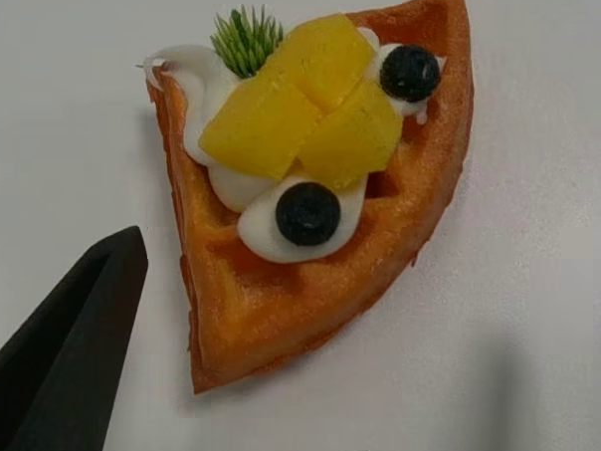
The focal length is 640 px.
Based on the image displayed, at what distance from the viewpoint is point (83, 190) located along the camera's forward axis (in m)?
0.189

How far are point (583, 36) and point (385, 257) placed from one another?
4.02 inches

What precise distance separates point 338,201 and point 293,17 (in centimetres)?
8.9

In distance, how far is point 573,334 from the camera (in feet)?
0.533

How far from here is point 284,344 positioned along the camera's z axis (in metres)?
0.140

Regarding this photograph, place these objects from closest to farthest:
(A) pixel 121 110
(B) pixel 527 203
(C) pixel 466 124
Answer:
(C) pixel 466 124 < (B) pixel 527 203 < (A) pixel 121 110

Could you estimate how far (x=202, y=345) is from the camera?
0.458 feet

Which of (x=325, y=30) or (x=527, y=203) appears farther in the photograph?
(x=527, y=203)

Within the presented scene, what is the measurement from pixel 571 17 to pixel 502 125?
41 millimetres

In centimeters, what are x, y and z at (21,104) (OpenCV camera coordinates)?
(-8.2, -3.5, 19.9)

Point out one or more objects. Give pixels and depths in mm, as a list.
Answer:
- triangle bread [318, 208]: 128 mm

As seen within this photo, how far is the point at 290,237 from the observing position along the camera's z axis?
5.10 inches

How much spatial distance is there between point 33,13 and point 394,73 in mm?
129

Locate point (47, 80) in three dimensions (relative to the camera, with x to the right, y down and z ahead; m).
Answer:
(-0.075, -0.043, 0.200)

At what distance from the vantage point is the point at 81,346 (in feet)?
0.296

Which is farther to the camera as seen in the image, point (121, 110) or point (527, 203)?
point (121, 110)

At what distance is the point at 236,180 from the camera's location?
138 mm

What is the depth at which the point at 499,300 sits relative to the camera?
0.167 metres
